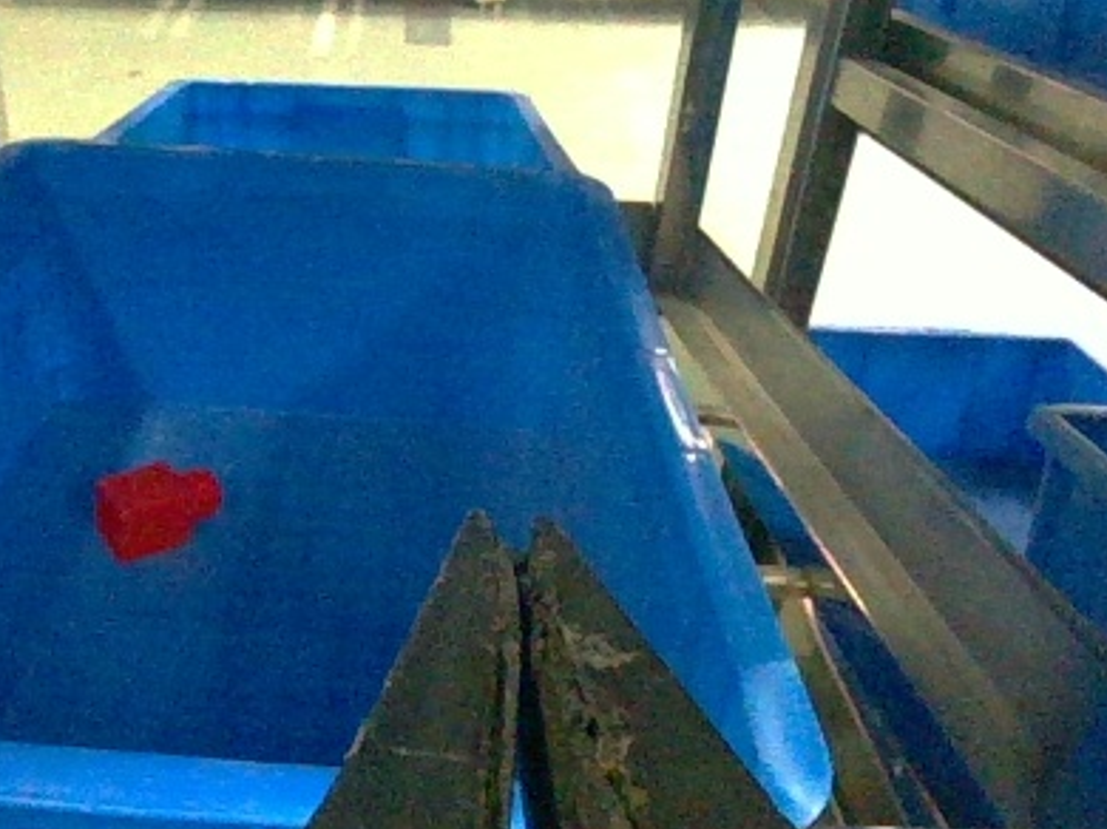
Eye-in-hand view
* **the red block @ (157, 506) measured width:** 44 millimetres
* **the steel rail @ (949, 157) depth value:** 819 millimetres
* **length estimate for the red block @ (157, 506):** 65 millimetres
